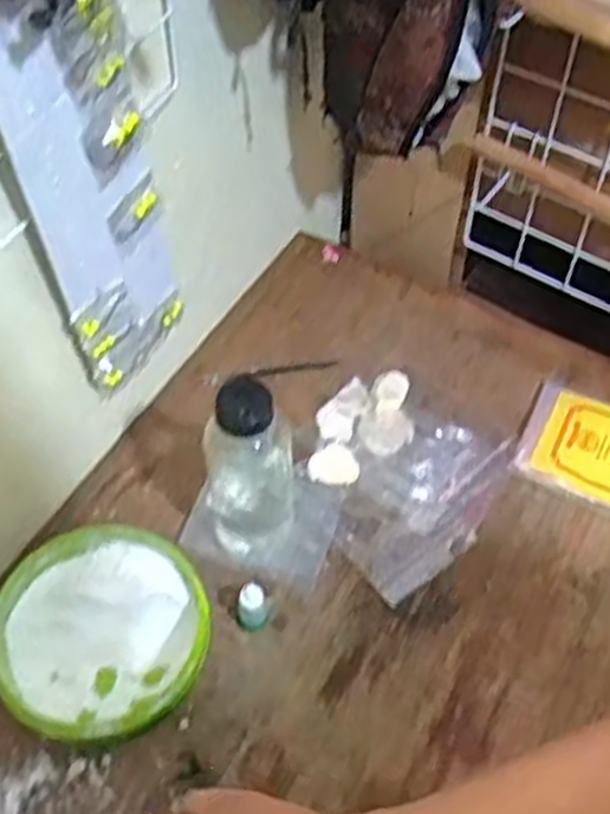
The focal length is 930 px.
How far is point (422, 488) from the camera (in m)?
0.808
